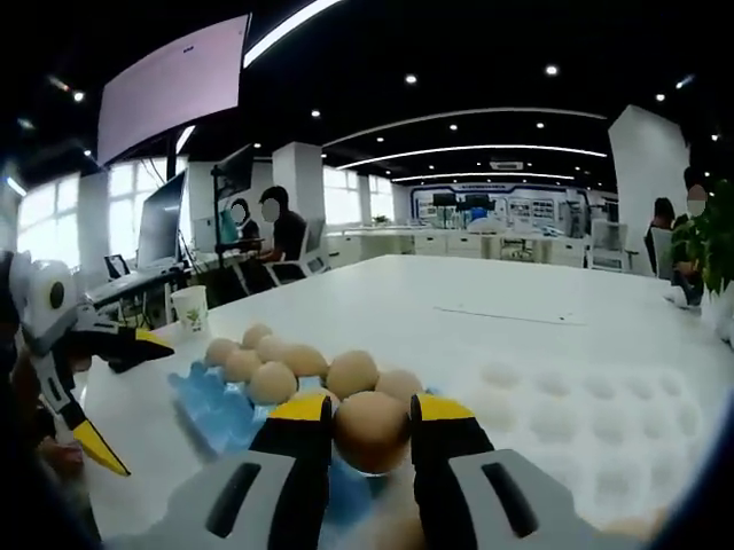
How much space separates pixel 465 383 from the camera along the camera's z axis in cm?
17.8

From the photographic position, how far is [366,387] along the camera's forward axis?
17.2 centimetres

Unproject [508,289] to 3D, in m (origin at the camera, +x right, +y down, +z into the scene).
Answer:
(0.329, 0.012, 0.513)

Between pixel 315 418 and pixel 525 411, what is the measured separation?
150mm

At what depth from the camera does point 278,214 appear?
71.37 inches

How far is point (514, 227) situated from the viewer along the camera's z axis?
2.720 m

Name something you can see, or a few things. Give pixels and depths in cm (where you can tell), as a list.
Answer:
- blue egg tray [212,415]: 14.7 cm
- seated eggs [273,382]: 16.0 cm
- brown egg [371,430]: 8.8 cm
- white tray [574,418]

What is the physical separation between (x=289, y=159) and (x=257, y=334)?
4.527 m

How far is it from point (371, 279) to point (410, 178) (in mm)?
5766

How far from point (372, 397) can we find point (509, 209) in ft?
21.515

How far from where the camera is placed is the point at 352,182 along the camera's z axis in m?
5.747

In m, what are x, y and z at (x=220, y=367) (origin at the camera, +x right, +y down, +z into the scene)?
(-0.152, 0.084, 0.200)

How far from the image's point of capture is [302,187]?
160.37 inches

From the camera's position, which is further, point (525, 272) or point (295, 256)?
point (295, 256)

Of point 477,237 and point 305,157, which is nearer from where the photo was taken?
point 477,237

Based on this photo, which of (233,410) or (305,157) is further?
(305,157)

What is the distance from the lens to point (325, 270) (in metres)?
2.267

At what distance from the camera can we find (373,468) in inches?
3.27
